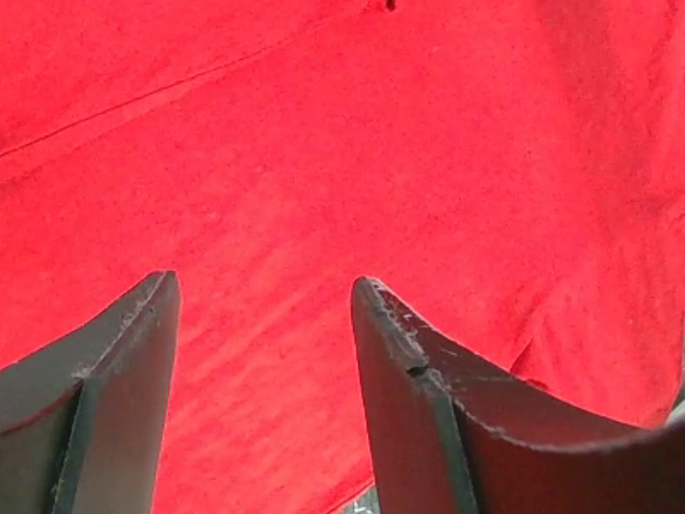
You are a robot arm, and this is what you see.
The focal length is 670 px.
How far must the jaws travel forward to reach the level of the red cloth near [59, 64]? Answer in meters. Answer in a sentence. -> The fingertips would draw even with the red cloth near [59, 64] after a forward move of 0.14m.
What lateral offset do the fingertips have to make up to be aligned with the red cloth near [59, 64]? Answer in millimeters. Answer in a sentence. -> The side offset from the fingertips to the red cloth near [59, 64] works out to 89mm to the left.
